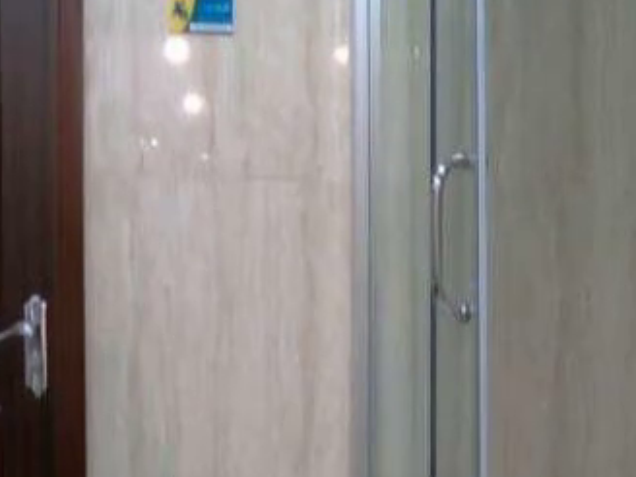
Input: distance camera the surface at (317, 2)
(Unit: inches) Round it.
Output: It's about 48 inches away.
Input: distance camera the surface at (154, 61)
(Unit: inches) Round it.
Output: It's about 46 inches away.
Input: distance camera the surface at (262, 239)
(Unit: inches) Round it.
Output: It's about 46 inches away.
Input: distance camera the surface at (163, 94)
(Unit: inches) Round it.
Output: It's about 46 inches away.
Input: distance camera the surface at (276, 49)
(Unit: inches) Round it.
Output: It's about 47 inches away.
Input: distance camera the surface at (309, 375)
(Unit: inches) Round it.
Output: It's about 47 inches away.
